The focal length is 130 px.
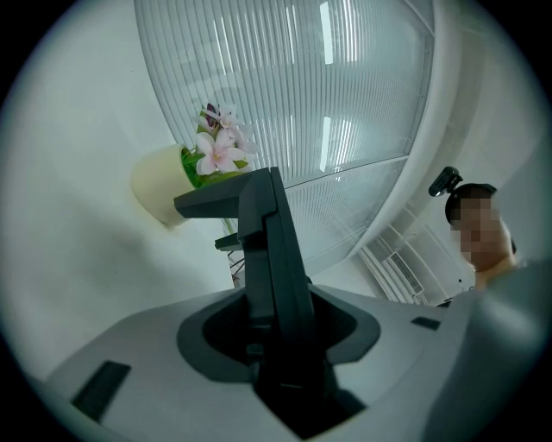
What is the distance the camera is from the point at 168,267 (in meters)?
0.148

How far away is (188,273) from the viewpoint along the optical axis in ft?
0.622

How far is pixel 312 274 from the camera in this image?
2299 mm

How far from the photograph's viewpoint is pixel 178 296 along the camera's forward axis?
14.0cm

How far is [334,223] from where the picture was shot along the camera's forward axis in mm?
1104

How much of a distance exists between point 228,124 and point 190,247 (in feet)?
0.749

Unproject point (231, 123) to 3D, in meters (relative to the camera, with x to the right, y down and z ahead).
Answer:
(-0.064, -0.140, 0.156)

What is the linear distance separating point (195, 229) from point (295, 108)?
504mm

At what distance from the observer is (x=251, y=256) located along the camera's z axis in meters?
0.098

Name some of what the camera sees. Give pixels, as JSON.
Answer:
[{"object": "telephone", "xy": [272, 250]}]

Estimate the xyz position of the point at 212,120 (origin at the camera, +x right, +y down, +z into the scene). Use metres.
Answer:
(-0.083, -0.131, 0.133)

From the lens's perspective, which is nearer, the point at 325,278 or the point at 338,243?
the point at 338,243

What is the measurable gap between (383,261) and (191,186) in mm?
2985

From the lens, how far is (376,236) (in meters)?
2.389

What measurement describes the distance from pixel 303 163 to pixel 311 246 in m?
0.908

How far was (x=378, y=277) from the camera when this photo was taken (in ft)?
6.585

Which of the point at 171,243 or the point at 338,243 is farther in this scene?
the point at 338,243

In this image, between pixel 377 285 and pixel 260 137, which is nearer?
pixel 260 137
